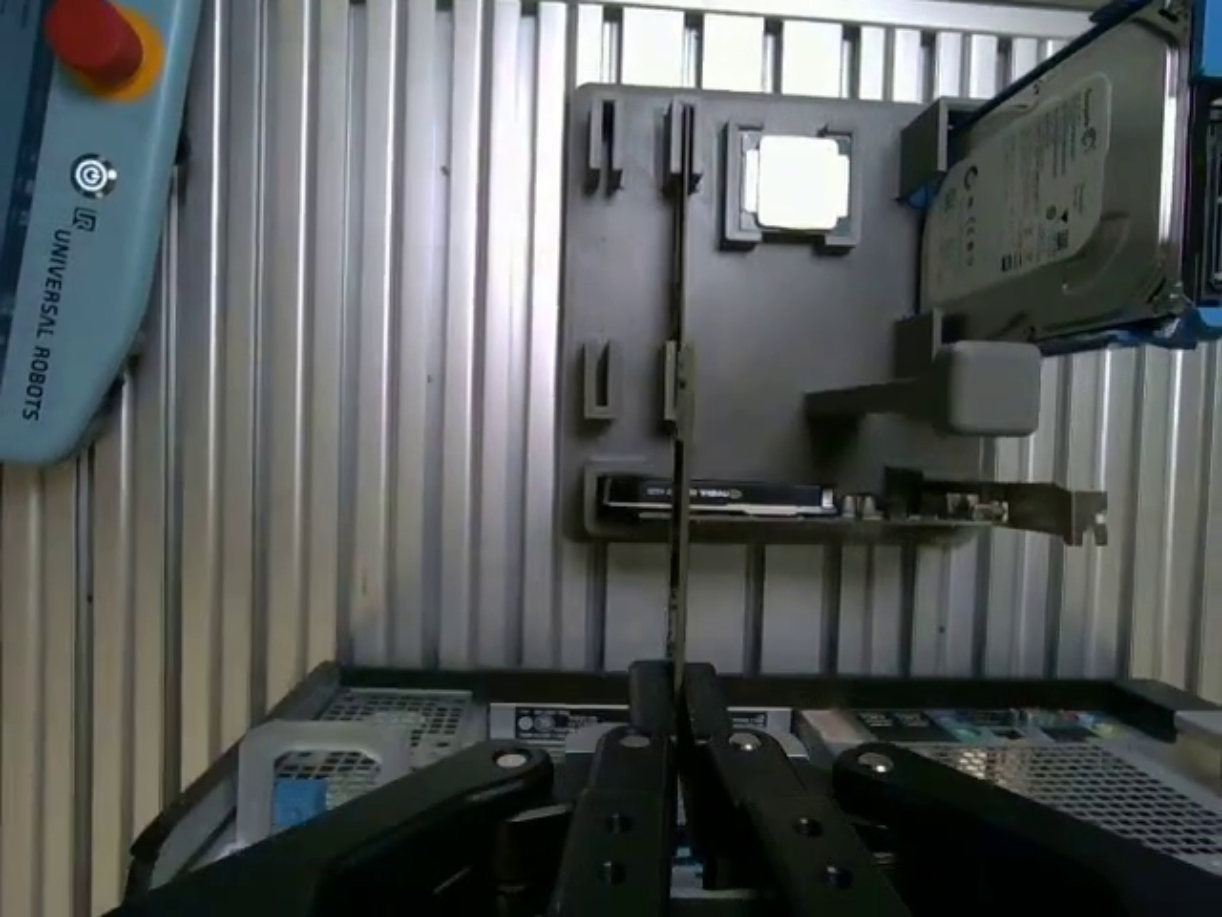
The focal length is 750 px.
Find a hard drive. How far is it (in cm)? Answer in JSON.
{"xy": [1058, 220], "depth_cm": 26.7}
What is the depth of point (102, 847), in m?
0.352
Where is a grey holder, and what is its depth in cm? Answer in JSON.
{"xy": [273, 740], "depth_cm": 22.3}
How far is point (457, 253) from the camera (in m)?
0.358
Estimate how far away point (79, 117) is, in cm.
30.2
